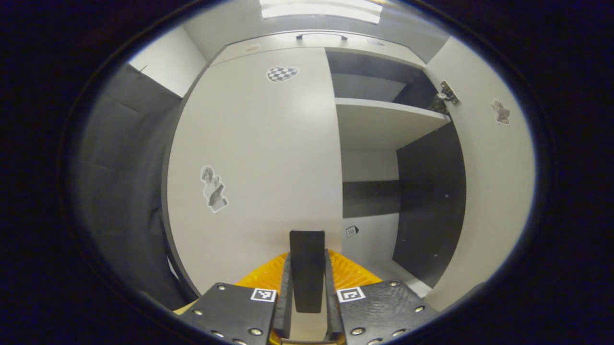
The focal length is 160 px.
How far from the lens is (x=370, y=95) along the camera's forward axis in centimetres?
40.0

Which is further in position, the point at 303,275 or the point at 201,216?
the point at 201,216

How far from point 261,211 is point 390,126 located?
303mm

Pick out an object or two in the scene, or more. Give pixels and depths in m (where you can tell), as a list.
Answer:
- pale shelf (383, 112): 0.217 m
- pale grey shoe cabinet (307, 43)

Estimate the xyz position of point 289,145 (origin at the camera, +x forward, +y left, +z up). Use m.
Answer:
(0.191, 0.022, 0.042)

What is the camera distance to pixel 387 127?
28.1cm

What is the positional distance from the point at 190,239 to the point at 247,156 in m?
0.19

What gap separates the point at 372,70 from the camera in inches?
10.66

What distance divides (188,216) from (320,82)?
328 millimetres

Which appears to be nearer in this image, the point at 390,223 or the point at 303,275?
the point at 303,275

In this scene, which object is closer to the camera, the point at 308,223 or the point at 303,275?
the point at 303,275

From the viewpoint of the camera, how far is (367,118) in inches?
9.70

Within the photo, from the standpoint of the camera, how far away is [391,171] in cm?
47.4

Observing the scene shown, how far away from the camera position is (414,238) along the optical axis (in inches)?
13.42

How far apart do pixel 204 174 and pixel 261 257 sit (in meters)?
0.16

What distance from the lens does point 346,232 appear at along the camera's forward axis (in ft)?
1.50

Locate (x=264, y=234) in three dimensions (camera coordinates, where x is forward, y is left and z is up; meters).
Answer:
(0.175, 0.054, -0.085)

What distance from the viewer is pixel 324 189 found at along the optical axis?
18.0 centimetres
